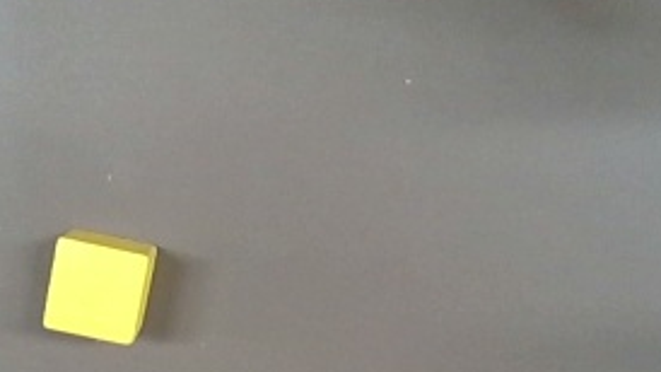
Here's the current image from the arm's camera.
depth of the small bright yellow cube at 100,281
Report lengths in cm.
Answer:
~49.0 centimeters
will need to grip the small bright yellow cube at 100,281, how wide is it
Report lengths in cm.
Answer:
~5.1 centimeters
